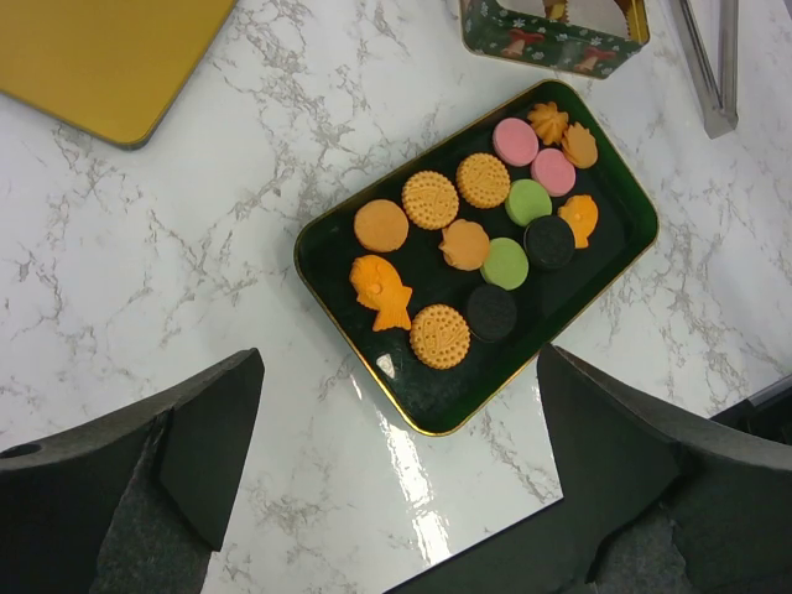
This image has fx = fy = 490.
Sweeping right in the camera image, does the gripper travel toward or away from the black round cookie at (490,309)?

toward

Would at least one of these be false in the camera view: 'the black round cookie at (490,309) is left of the gripper', 'the gripper is right of the black round cookie at (490,309)'?

yes

